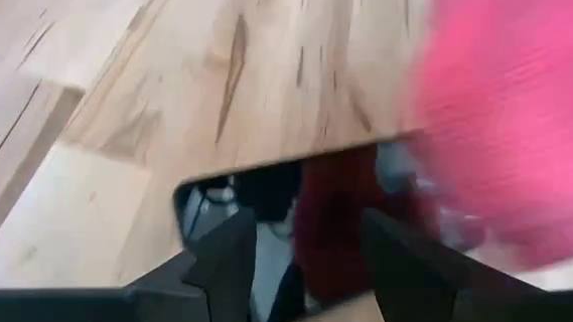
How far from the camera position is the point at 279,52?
23.2 centimetres

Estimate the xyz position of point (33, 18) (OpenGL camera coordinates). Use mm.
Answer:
(-150, 85, -191)

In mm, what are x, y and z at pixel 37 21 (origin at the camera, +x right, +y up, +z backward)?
(-148, 83, -191)

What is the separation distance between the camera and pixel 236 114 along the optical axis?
197 mm

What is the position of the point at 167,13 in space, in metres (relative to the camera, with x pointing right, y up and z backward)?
(-0.081, 0.101, -0.222)

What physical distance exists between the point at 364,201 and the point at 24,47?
8.25 inches

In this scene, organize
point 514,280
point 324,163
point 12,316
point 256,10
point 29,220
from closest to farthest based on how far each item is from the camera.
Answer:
1. point 12,316
2. point 514,280
3. point 29,220
4. point 324,163
5. point 256,10

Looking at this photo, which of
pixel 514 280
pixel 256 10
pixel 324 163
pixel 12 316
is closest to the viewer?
pixel 12 316

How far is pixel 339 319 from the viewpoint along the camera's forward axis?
15.2 cm

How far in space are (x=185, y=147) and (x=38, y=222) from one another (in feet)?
0.24

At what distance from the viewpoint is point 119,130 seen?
173 mm

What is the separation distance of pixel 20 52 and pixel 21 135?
5.5 cm

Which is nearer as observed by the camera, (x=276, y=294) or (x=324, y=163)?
(x=276, y=294)

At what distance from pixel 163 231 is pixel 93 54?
0.387 feet

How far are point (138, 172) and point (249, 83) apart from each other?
9.0cm

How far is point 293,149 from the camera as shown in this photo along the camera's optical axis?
0.636 ft

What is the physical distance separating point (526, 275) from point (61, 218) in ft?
0.81

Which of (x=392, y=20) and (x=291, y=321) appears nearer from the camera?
(x=291, y=321)

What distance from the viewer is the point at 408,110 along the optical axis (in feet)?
0.76

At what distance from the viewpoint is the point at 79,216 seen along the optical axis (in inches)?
5.79

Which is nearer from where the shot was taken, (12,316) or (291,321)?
(12,316)

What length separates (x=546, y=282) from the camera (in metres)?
0.19

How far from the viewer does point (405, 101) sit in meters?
0.24
